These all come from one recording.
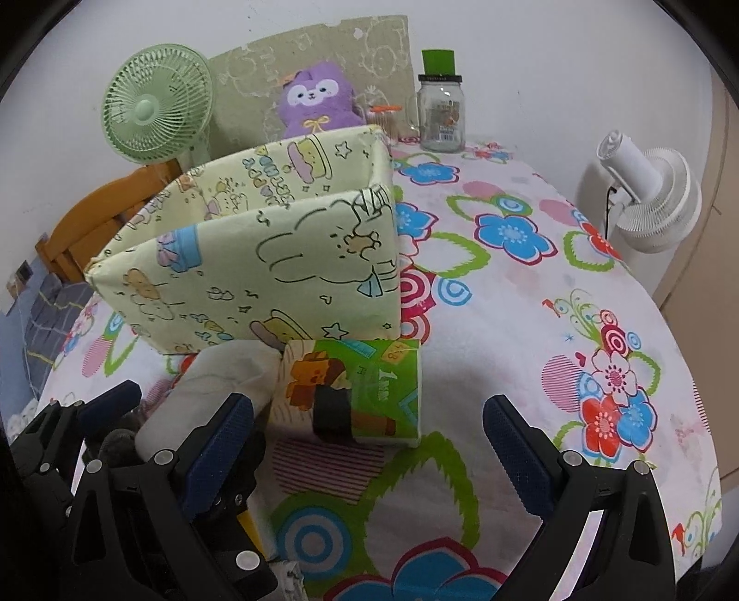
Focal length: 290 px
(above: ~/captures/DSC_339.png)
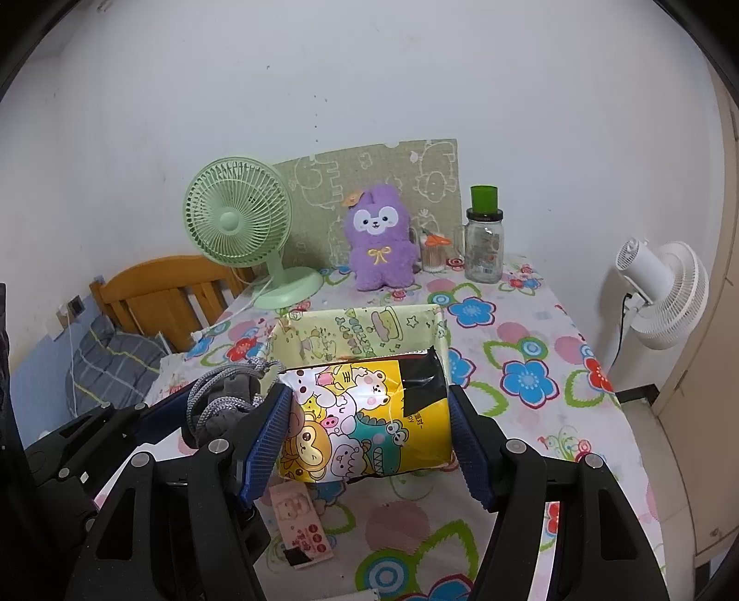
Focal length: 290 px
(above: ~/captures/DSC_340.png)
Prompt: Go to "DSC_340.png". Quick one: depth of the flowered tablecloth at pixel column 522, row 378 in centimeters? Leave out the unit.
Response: 31.9

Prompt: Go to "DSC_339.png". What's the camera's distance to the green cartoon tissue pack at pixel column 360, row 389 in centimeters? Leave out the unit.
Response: 12.7

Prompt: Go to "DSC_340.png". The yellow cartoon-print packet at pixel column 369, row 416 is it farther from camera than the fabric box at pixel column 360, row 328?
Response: No.

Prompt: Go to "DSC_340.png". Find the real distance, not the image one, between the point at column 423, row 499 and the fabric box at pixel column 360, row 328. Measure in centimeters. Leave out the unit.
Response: 20.4

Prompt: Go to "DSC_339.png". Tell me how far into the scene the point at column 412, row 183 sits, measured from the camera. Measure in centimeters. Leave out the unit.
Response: 32.3

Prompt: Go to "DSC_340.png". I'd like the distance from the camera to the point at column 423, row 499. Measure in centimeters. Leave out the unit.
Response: 22.4

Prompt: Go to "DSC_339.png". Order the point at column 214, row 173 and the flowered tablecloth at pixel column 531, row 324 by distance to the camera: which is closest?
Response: flowered tablecloth at pixel column 531, row 324

